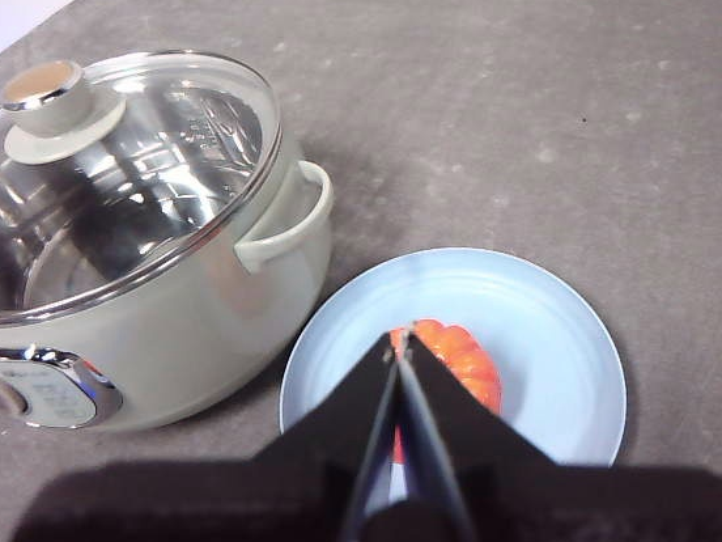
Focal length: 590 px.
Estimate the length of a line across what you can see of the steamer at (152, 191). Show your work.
True span ≈ 25.4 cm
Edge pixels: (152, 53), (152, 427)
Span in the image = 427 - 53 = 374 px
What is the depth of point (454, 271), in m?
0.414
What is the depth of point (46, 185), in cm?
40.2
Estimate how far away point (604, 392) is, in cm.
33.8
